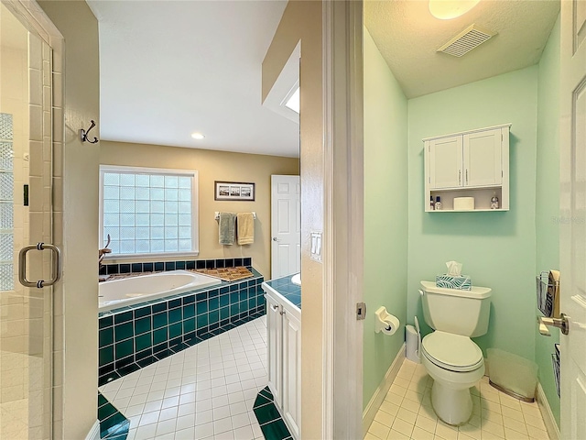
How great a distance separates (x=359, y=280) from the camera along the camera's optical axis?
0.88 meters

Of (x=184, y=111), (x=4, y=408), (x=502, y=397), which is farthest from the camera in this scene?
(x=184, y=111)

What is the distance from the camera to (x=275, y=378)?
1604 millimetres

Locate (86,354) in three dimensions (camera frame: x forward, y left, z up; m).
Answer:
(1.30, 1.10, -0.71)

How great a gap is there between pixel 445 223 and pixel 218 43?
7.14 feet

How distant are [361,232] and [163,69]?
187 cm

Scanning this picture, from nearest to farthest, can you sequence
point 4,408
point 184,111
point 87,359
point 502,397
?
point 4,408 < point 87,359 < point 502,397 < point 184,111

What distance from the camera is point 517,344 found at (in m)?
1.84

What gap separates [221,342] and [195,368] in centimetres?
46

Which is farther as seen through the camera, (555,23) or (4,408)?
(555,23)

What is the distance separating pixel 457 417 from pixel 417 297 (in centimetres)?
87

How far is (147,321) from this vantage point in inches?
90.6

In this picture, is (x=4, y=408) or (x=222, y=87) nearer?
(x=4, y=408)

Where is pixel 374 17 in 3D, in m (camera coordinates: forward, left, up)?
(1.32, -0.44, 1.09)

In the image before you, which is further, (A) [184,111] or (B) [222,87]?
(A) [184,111]

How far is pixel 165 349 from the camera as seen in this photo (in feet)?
7.84

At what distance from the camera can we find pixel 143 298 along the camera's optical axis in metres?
2.38

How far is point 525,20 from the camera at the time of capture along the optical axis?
1337mm

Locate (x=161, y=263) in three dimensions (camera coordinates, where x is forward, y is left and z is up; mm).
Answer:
(3590, 1930, -639)

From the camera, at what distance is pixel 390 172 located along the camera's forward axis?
5.82ft

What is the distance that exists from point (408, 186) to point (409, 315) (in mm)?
1166

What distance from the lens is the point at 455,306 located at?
1862mm

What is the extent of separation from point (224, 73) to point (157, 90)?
67 centimetres
